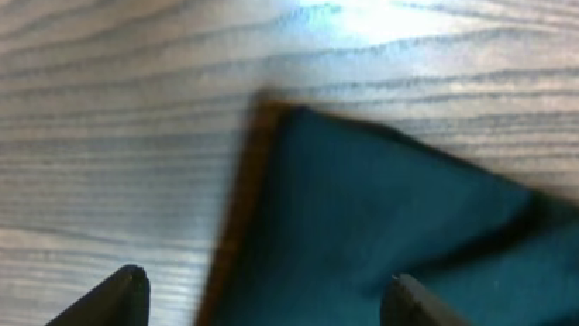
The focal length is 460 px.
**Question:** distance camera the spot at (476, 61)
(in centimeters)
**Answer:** ~20.4 cm

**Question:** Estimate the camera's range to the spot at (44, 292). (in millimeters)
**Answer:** ~229 mm

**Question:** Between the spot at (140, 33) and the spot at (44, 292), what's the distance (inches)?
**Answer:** ~5.6 in

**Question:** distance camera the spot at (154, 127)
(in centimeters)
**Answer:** ~20.2 cm

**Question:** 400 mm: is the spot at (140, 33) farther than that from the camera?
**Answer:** Nope

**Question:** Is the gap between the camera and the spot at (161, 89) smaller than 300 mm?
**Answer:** Yep

